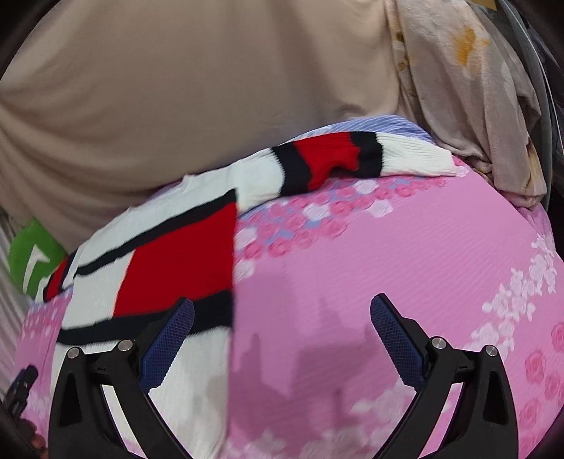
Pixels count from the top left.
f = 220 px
Tell me the distance from the camera to the point at <240, 59>. Answer in a sentence.
Measured from the camera, the point at <240, 59> is 342 mm away.
For this image, is the point at <189, 357> less than 380 mm away from the camera?
yes
How far is the point at <313, 57> from me, looking through this camera? Answer in a sentence.
The camera sees the point at <313, 57> at a depth of 350 mm.
Compute the depth of the point at <373, 251> in camera coordinates. Answer in a sentence.
The scene depth at the point at <373, 251> is 243 mm.
How far does the camera sit from the point at <182, 153>? Answer in a sentence.
The camera is separated from the point at <182, 153> by 464 mm.
Find the real distance, not the image one, between the point at <182, 153> and the point at <373, 251>. Answer in a sentence.
In the real scene, the point at <182, 153> and the point at <373, 251> are separated by 472 mm, point to point.
